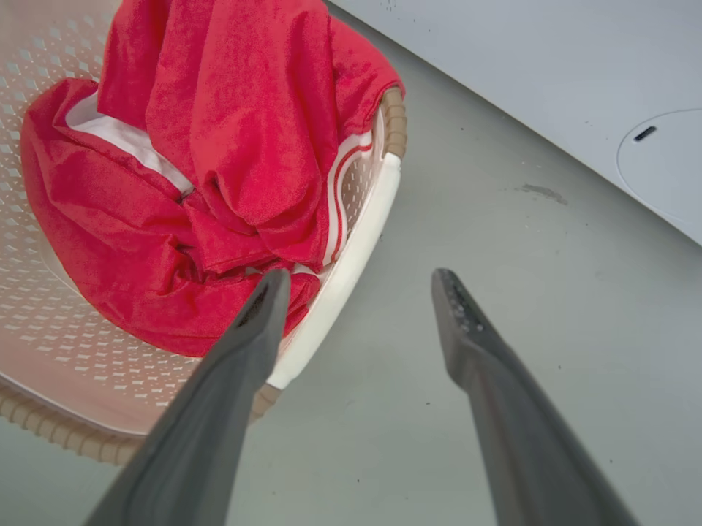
In this photo, of the spot at <593, 201> and the spot at <218, 379>, the one closer to the camera is the spot at <218, 379>.
The spot at <452, 126> is at a depth of 36 centimetres.
Between the spot at <656, 356> and the spot at <126, 260>, the one more in the foreground is the spot at <126, 260>.
Comparing the spot at <483, 169> with the spot at <578, 92>, the nearer to the camera is the spot at <578, 92>.
